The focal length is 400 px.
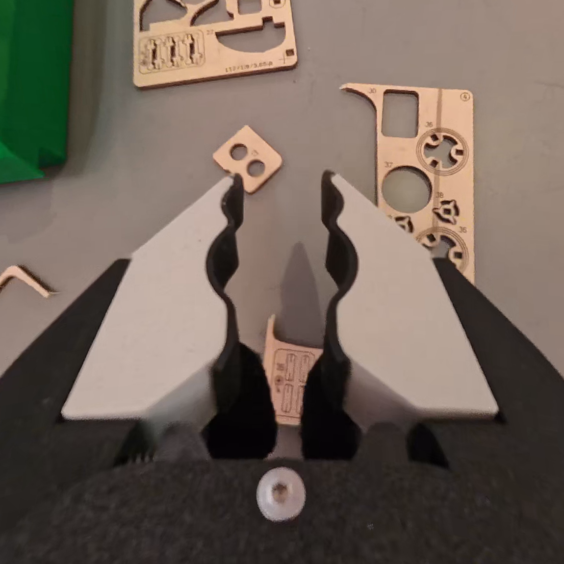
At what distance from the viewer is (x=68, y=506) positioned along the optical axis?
54 millimetres

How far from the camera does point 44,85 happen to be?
0.181 meters

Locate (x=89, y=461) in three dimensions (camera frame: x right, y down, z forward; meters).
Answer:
(-0.027, 0.024, 0.062)

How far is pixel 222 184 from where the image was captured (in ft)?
0.405

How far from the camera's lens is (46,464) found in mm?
62

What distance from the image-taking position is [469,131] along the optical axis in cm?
18.5

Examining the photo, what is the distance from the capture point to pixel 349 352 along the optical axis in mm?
75

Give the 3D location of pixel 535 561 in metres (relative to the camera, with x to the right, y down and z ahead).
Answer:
(0.029, 0.030, 0.050)

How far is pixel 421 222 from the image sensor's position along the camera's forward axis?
0.603 ft

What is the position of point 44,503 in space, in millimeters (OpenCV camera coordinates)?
(-31, 28, 58)

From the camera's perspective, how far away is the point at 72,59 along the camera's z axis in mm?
211

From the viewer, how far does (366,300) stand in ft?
0.278
